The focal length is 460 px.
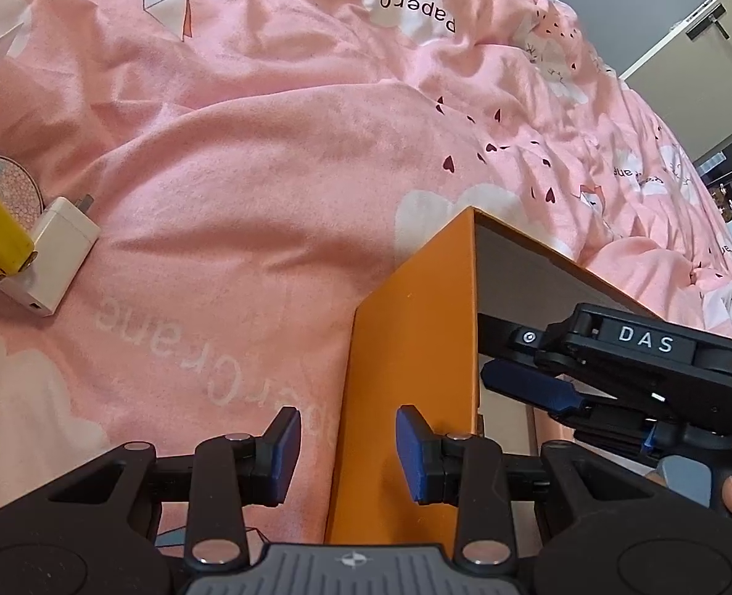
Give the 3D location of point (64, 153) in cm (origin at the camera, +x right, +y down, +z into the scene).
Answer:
(-17.5, -8.5, 21.8)

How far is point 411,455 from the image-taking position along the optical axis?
0.391 ft

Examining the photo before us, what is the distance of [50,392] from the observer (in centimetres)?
17.9

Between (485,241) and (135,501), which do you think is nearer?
(135,501)

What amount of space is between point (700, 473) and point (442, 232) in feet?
0.555

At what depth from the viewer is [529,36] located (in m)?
0.652

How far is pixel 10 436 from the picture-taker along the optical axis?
15.8 centimetres

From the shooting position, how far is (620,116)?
2.646 feet

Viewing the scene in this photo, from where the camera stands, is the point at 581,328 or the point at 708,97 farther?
the point at 708,97

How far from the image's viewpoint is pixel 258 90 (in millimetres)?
292

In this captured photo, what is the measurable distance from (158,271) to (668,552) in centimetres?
23.7

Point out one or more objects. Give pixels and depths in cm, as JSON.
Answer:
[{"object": "round pink compact", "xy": [4, 186], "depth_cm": 19.3}, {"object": "orange box", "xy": [404, 351], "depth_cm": 22.1}, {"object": "white charger", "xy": [51, 253], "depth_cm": 19.2}, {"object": "pink quilt", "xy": [259, 144], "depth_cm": 26.2}]

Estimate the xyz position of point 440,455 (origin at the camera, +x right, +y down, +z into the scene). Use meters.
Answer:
(0.018, 0.038, 0.106)

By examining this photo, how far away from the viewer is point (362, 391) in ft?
0.806

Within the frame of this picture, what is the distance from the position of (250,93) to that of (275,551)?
0.299m

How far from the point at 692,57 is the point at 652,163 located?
1.433 metres

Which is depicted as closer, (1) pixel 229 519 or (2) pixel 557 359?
(1) pixel 229 519

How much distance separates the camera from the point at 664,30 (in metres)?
1.496
